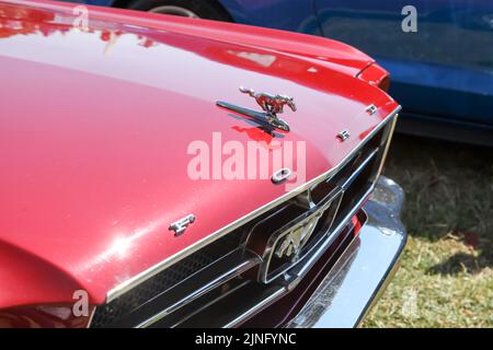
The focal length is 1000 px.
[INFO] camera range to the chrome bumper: 2.53 m
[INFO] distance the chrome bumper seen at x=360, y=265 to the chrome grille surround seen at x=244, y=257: 0.54 m
